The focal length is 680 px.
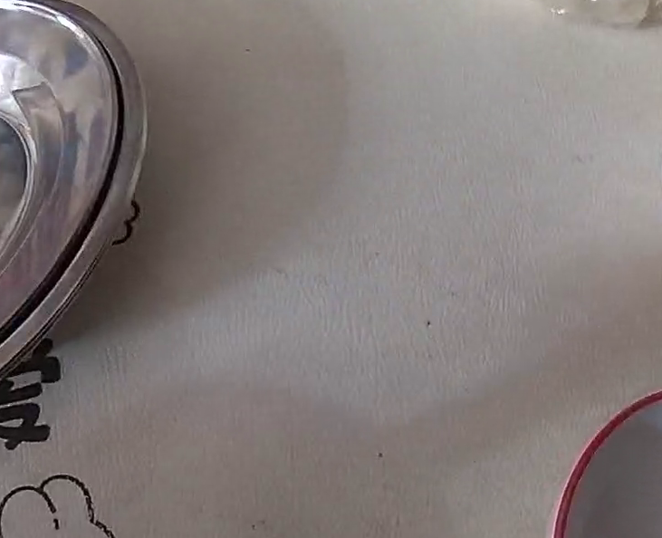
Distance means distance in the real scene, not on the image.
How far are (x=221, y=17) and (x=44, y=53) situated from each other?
73 millimetres

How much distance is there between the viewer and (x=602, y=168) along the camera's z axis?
0.229 metres

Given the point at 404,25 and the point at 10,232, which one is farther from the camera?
the point at 404,25

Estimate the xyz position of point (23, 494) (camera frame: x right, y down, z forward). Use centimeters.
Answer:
(-8.9, 6.0, 17.2)

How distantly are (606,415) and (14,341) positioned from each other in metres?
0.168

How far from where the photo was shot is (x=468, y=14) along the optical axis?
0.262 metres

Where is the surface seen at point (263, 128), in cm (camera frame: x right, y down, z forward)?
(-2.4, -4.9, 23.1)

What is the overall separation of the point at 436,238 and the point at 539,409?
2.46 inches

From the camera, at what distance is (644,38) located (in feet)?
0.863

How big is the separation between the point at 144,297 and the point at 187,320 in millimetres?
16

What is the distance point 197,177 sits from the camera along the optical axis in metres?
0.221

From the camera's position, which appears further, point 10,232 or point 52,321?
point 10,232

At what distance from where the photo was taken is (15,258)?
0.610ft

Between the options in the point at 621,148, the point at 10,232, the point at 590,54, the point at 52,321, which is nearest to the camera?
the point at 52,321

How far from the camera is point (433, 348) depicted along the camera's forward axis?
0.641 feet

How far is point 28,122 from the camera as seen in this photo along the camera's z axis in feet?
0.707

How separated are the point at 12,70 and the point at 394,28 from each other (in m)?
0.144

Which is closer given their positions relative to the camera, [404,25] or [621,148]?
[621,148]

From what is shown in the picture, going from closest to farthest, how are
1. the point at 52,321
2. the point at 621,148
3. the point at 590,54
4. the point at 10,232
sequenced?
the point at 52,321 < the point at 10,232 < the point at 621,148 < the point at 590,54

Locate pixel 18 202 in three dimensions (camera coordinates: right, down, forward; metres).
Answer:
(-0.102, -0.025, 0.205)

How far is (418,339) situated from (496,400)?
0.095ft

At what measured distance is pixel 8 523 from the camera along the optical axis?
0.168 meters

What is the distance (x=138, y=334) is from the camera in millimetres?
195
